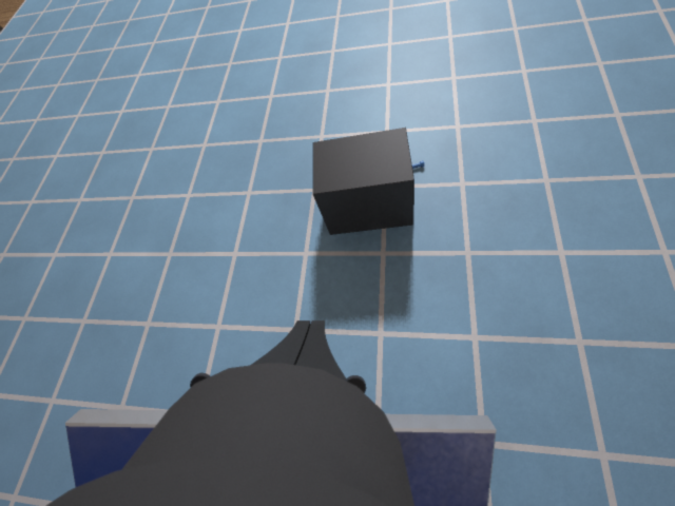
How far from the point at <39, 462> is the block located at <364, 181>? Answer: 285 millimeters
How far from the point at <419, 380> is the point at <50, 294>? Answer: 306 millimeters
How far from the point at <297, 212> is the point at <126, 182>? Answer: 182 millimeters
